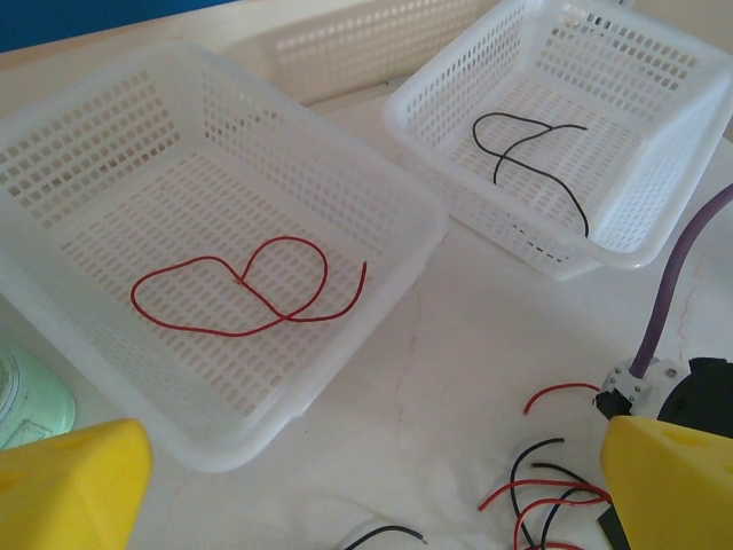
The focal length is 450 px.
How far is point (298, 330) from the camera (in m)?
0.402
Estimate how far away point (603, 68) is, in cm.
55.7
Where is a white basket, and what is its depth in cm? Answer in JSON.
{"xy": [591, 63], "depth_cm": 56.1}
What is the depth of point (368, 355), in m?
0.402
